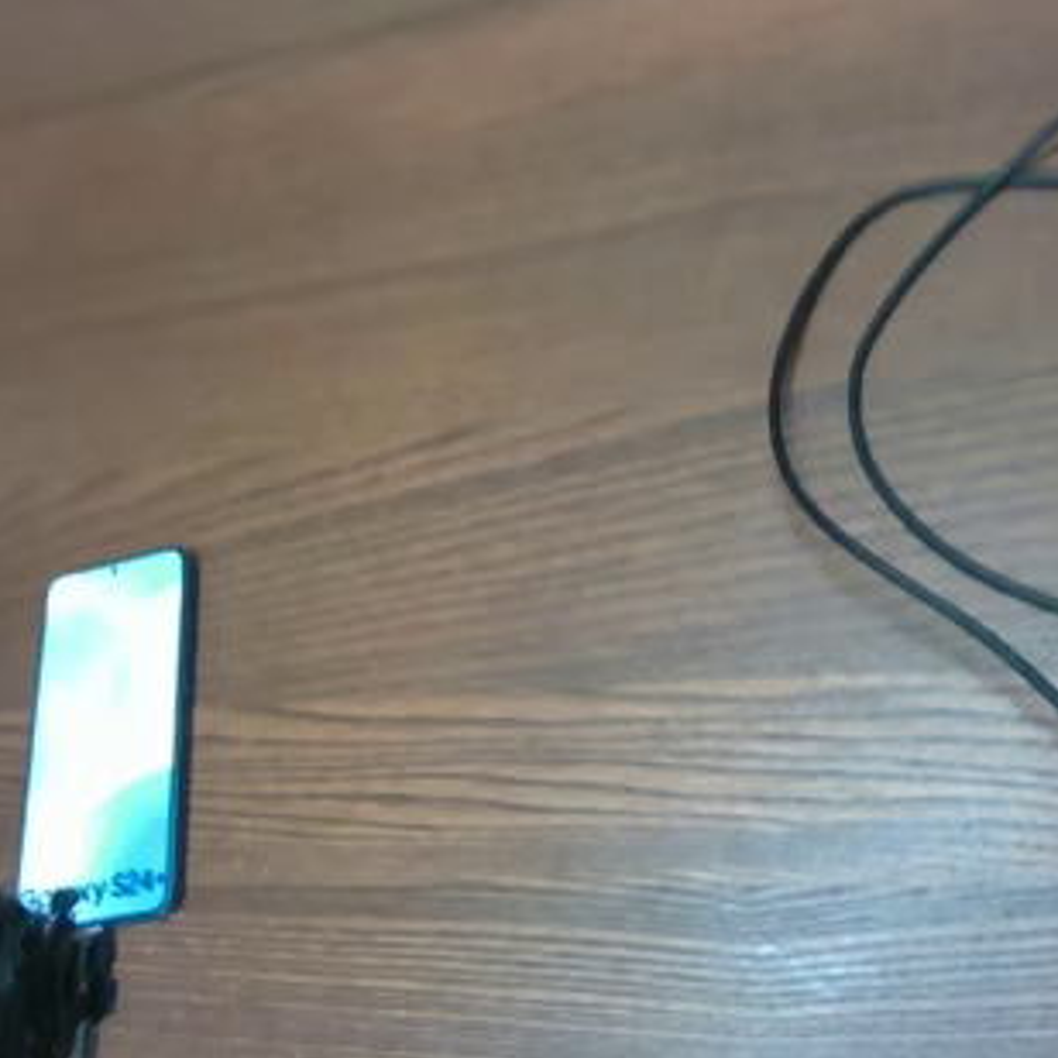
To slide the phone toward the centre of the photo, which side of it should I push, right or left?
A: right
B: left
B
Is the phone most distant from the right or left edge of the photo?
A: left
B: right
B
